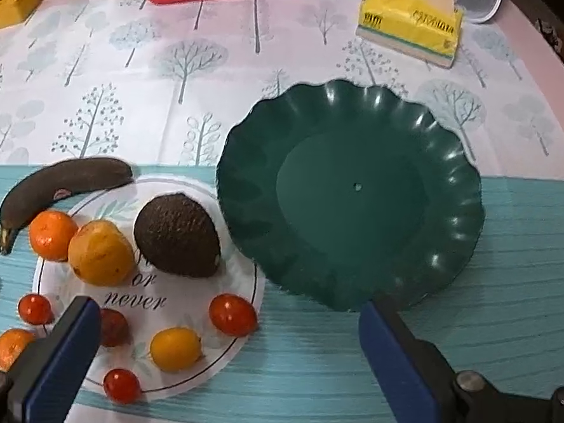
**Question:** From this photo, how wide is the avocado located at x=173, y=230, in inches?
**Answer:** 2.5 in

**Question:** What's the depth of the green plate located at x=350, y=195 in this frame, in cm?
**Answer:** 32.9 cm

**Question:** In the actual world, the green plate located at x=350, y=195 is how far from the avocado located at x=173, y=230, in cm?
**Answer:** 15.7 cm

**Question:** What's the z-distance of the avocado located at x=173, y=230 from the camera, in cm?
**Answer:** 27.7 cm

